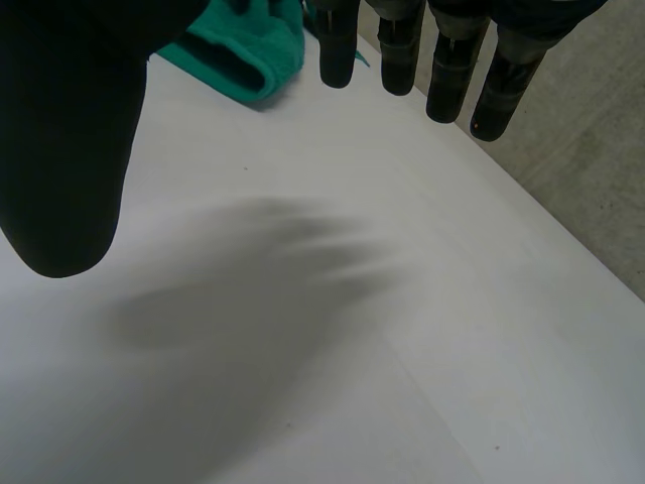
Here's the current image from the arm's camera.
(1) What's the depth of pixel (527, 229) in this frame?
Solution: 48.6 cm
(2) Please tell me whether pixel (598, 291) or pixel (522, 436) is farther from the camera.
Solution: Pixel (598, 291)
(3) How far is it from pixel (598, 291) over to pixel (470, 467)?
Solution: 39.6 cm
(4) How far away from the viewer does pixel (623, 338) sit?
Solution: 39.6 cm
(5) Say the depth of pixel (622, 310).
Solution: 46.9 cm
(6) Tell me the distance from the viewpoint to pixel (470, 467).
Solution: 17.7 cm
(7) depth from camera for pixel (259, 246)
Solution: 20.5 cm
